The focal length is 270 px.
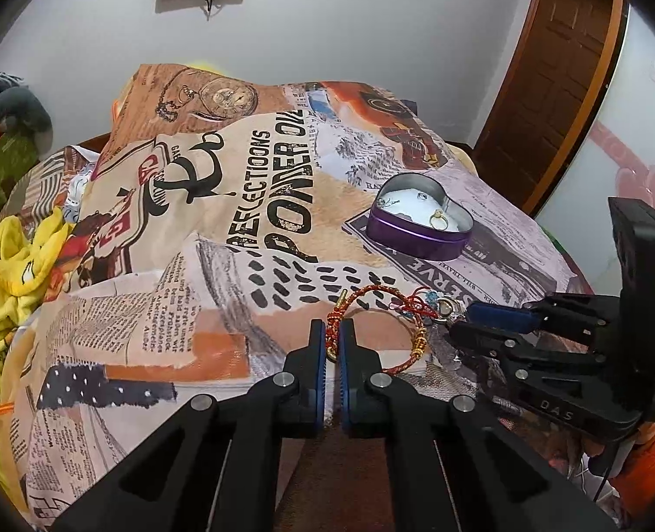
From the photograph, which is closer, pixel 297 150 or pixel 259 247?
pixel 259 247

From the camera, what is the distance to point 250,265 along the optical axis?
0.157 meters

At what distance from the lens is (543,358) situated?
0.341ft

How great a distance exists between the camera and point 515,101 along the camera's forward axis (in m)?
1.327

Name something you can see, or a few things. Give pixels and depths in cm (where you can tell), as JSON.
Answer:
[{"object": "crumpled yellow cloth", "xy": [16, 267]}, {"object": "heart-shaped purple tin box", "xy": [420, 224], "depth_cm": 23.1}, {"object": "printed newspaper-collage bedspread", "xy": [229, 250], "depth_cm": 15.8}]

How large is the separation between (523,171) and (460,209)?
1.887 m

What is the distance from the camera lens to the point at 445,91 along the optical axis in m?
1.451

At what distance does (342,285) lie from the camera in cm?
18.3

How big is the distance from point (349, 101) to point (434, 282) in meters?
0.570

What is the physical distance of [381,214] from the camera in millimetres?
221

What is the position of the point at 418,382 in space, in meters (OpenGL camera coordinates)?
(0.048, -0.063, -0.128)

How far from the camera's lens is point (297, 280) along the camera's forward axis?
0.175 meters

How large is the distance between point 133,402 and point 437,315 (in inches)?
7.80

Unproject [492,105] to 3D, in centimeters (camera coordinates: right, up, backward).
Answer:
(130.2, 126.8, -152.9)

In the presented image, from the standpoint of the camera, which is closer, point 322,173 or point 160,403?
point 160,403

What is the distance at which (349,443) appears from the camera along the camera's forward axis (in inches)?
3.94

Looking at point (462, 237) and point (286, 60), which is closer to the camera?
point (462, 237)

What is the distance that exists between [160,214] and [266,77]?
1283 mm
